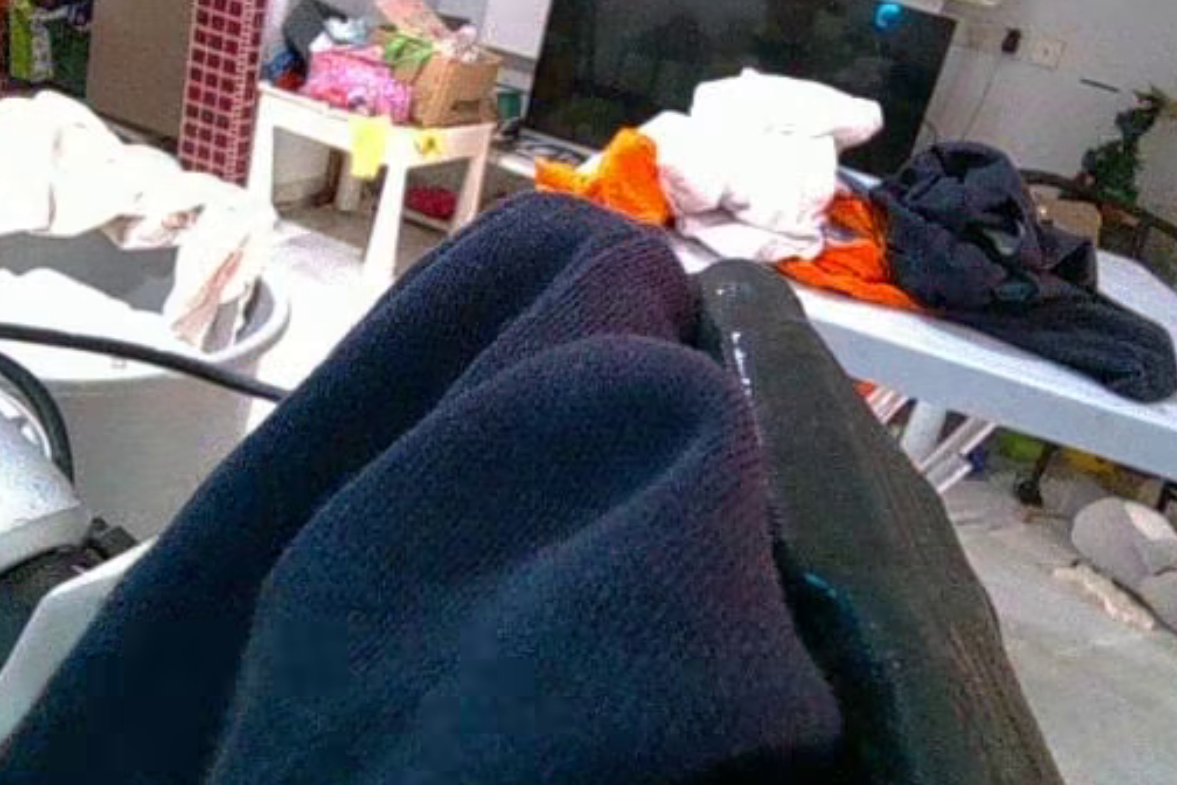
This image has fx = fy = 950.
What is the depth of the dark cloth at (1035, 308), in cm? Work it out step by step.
Actual span ~ 29.0 cm
Edge pixels: (903, 168), (1117, 394)
Apparent span = sqrt((1117 - 903)**2 + (394 - 168)**2) = 311 px
Depth = focal length * actual span / apparent span = 950 * 29.0 / 311 = 88.6 cm
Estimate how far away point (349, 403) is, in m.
0.080
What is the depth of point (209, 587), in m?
0.081
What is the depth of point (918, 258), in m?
0.856
